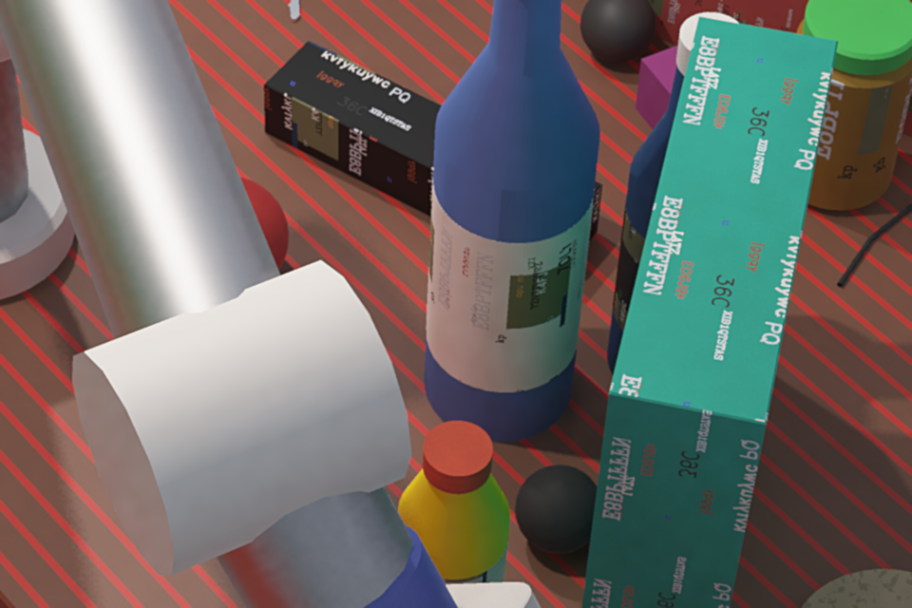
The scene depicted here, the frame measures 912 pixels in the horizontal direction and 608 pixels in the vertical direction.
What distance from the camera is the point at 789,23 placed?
1.519 m

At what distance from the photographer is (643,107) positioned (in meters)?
1.530

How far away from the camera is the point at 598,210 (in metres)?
1.464

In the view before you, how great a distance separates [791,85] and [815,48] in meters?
0.025

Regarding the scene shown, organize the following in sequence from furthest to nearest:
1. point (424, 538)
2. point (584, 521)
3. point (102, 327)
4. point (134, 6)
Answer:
1. point (102, 327)
2. point (584, 521)
3. point (424, 538)
4. point (134, 6)

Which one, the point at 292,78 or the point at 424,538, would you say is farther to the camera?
the point at 292,78

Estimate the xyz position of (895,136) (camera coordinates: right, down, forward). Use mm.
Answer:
(233, -89, 1460)

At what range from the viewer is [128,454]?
895 mm

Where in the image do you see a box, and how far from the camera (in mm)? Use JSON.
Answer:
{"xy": [707, 320], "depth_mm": 1081}

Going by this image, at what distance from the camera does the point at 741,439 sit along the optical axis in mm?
1059

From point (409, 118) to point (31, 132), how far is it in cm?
20.2

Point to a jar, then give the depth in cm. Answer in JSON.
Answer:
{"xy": [861, 98], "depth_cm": 142.2}

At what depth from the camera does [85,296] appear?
1436mm

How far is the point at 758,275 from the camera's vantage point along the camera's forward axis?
109.8cm

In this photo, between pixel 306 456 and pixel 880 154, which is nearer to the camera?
pixel 306 456

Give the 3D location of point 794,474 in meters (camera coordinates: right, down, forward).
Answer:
(0.169, 0.085, 1.378)

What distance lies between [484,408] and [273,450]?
0.482 meters

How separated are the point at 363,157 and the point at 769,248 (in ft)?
1.363

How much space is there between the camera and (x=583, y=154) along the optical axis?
1.251 meters
